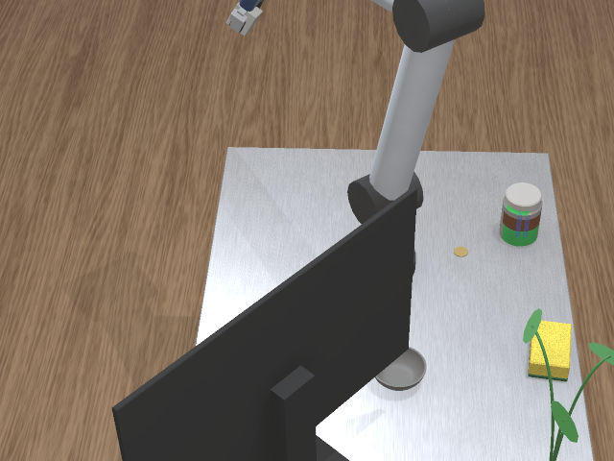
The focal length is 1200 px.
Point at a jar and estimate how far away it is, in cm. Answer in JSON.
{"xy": [521, 214], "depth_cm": 204.8}
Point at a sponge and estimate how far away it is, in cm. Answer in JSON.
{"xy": [555, 351], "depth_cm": 187.9}
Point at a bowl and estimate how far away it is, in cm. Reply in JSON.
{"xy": [404, 372], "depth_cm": 189.4}
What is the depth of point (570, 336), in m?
1.90
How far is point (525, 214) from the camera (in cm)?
204.8
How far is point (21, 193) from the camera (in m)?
3.19
